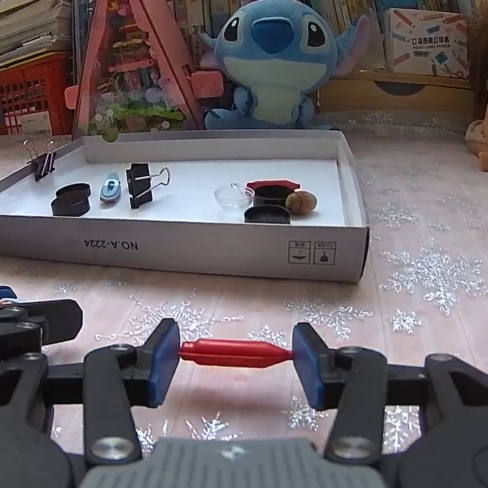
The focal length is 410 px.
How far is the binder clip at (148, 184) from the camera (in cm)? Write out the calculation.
Physical size ~ 3.1 cm
Edges: (148, 164), (148, 202)
Apparent size = 202 - 164 = 38 px
Distance = focal length * physical size / apparent size = 410 * 3.1 / 38 = 33.4 cm
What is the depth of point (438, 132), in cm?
50.5
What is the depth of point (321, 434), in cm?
14.4
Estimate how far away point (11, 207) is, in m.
0.336
